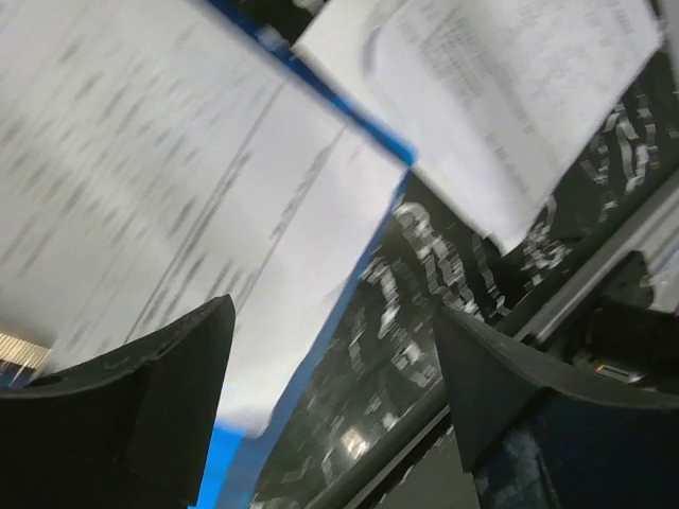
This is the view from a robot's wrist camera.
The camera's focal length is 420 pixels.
- How far is the sheet near [175, 174] in front of your fingers, counting only the gripper's forward direction? No need to be exact.
- 11 cm
- Sideways move to line up with the sheet near [175, 174], please. No need to be exact.
- 9 cm left
